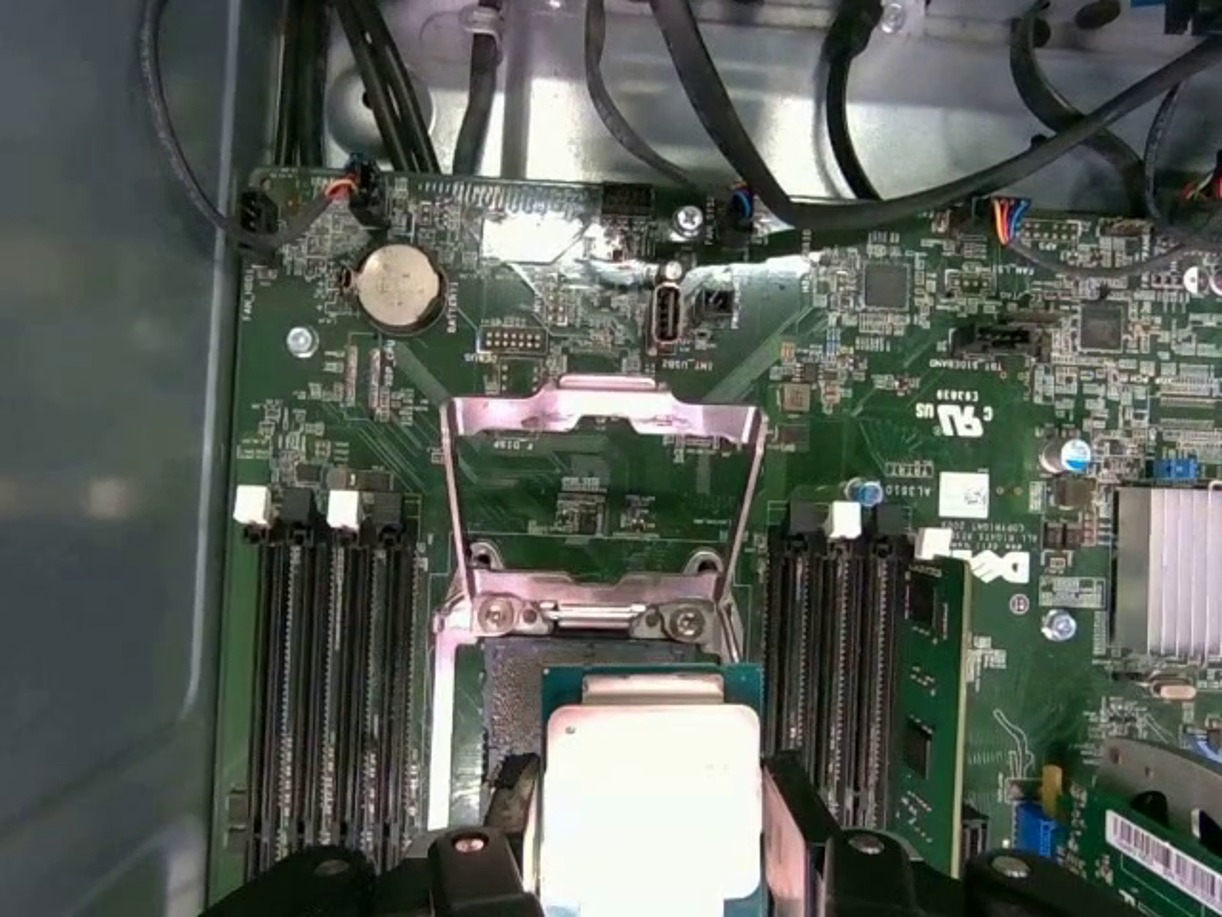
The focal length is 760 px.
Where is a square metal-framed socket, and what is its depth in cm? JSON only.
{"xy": [499, 711], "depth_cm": 18.2}
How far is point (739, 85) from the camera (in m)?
0.21
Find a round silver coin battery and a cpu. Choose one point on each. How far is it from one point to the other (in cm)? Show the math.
Round silver coin battery: pixel (398, 289), depth ≈ 18.2 cm
Cpu: pixel (650, 801), depth ≈ 14.4 cm
Offset across the image ≈ 12.1 cm
Depth offset = 18.2 − 14.4 = 3.8 cm
Straight-line distance = √(offset across the image² + depth offset²) = √(12.1² + 3.8²) = 12.7 cm
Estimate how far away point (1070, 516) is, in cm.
19.5
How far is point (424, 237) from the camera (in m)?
0.19
